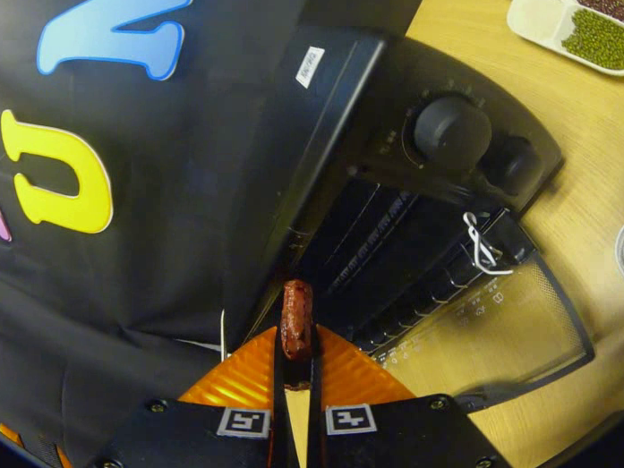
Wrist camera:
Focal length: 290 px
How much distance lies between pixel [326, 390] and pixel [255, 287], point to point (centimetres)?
roughly 12.7 cm
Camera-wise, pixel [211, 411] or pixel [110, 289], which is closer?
pixel [211, 411]
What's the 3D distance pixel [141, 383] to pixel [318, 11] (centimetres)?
roughly 111.5 cm
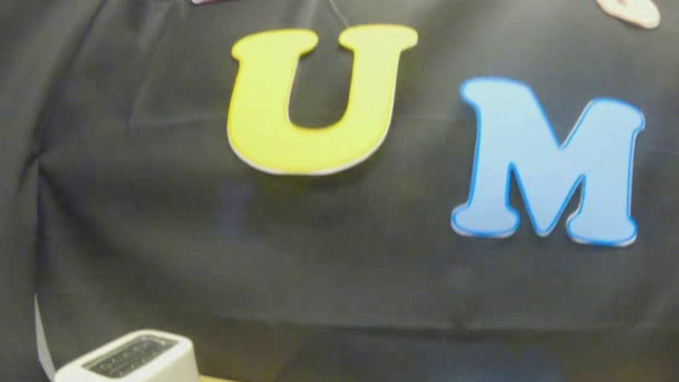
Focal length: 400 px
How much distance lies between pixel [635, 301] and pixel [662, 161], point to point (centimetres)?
roughly 31.1 cm
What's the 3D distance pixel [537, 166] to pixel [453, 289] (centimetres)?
roughly 27.9 cm
